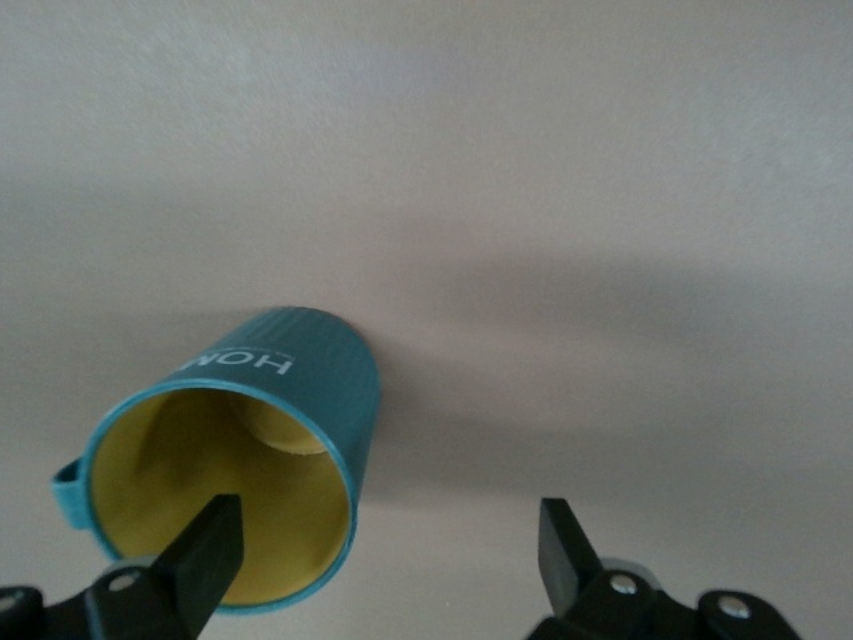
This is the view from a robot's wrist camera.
Query: How much left-right adjustment before the fingers are lined up with the cup at (237, 460)? Reply in plain English.
Result: My estimate is 7.2 cm to the left.
Query: Question for the scene: gripper goes 3 cm ahead in its facing direction — is the cup at (237, 460) still beyond it?
Result: Yes
